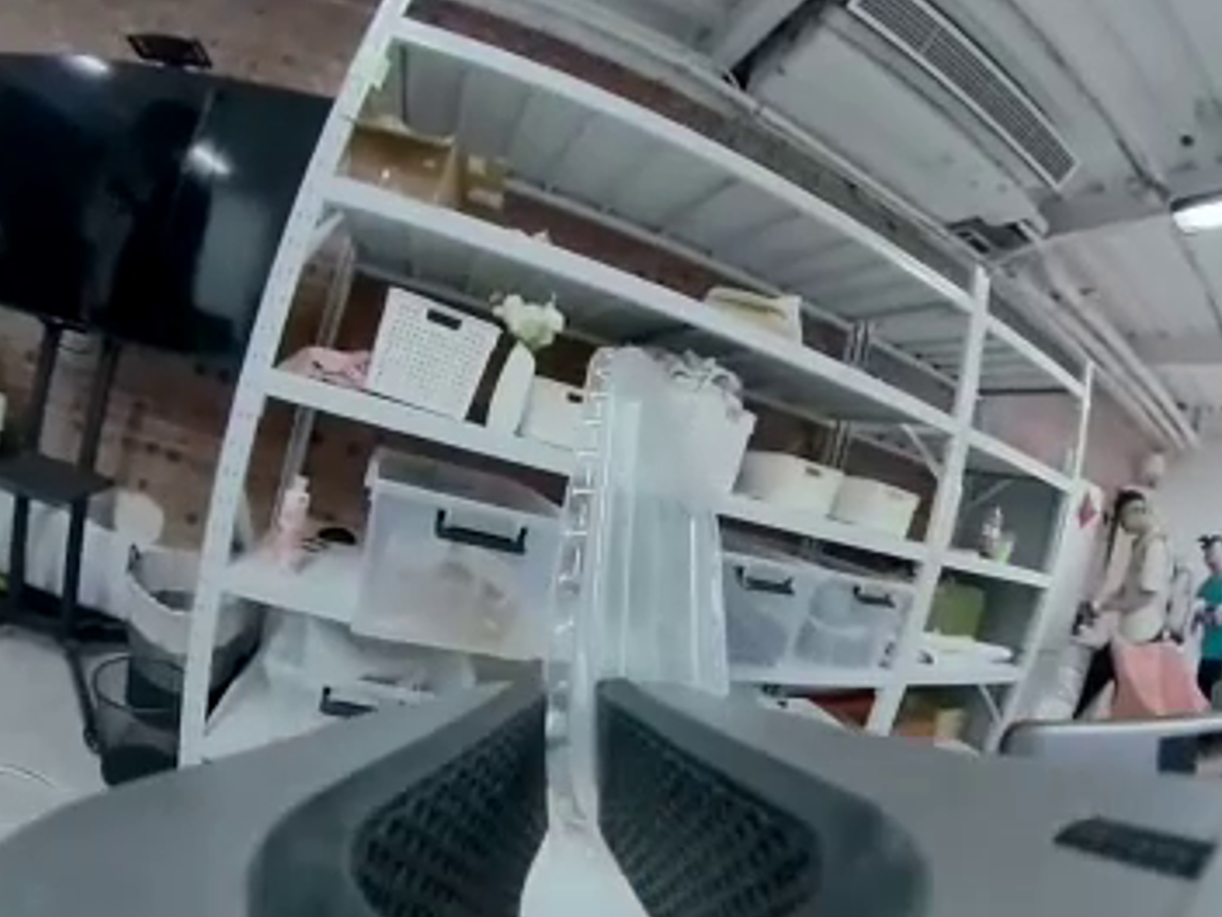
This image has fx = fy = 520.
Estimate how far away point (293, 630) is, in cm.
110.7
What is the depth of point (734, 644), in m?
1.213
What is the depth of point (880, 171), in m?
1.951
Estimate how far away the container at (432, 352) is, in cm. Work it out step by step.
True size ≈ 22.4 cm
Opposite edges: (379, 337), (481, 371)
Size in the image = sqrt((481 - 379)^2 + (371 - 337)^2) = 108 px
Depth = focal length * true size / size in the image = 520 * 22.4 / 108 = 107.9 cm
